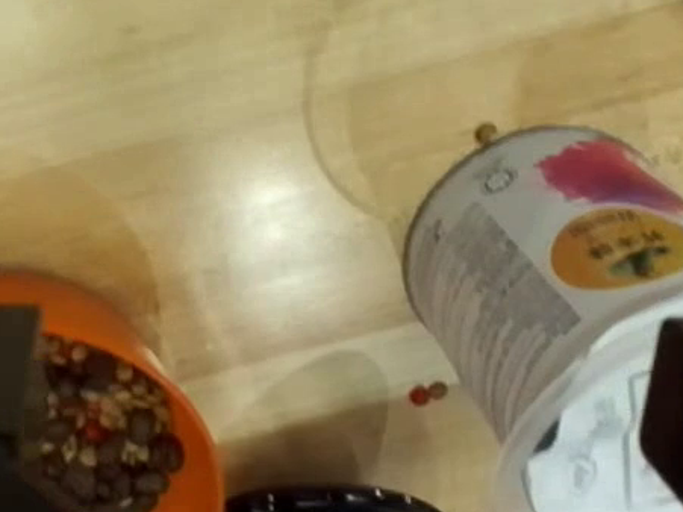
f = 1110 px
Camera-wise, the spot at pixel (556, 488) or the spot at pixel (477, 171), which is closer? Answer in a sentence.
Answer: That would be the spot at pixel (556, 488).
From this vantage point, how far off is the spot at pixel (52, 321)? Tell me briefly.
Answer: 262mm, roughly.
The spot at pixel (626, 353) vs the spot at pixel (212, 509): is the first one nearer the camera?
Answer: Yes
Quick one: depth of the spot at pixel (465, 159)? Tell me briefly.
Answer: Approximately 311mm.
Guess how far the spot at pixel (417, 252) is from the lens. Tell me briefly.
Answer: 313mm or so.
